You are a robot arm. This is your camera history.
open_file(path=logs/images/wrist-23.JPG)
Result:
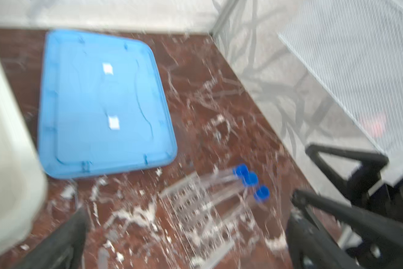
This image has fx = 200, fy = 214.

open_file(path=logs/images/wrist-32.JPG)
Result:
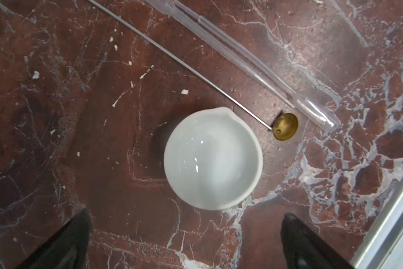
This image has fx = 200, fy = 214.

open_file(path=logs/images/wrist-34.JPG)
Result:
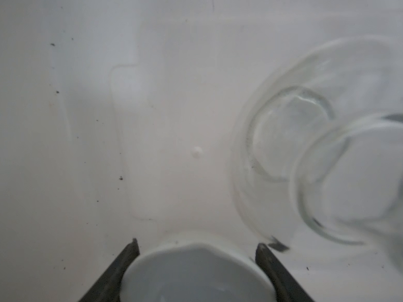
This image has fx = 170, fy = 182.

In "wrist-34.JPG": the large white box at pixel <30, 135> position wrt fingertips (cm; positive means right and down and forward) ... -10.6, -4.8, +4.5
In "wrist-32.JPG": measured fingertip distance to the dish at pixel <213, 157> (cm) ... 6.0
